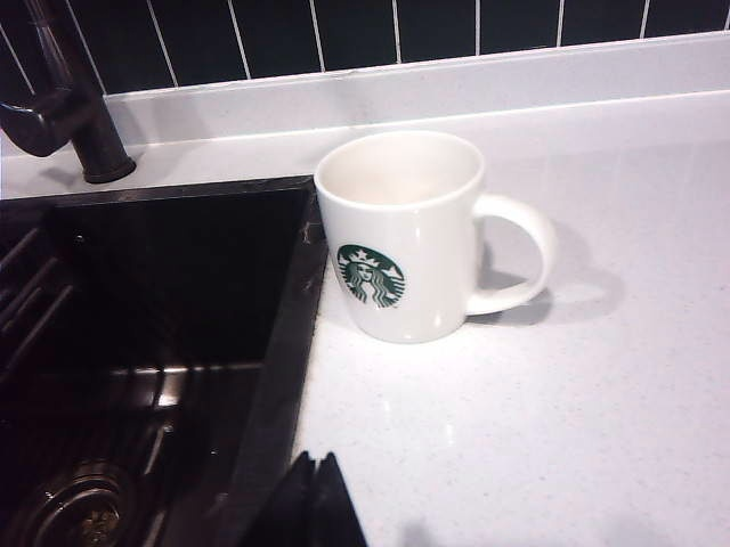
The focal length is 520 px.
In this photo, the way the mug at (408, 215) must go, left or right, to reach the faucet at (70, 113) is left.
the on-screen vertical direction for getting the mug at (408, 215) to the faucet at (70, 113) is up
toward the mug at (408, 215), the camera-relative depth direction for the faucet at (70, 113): closer
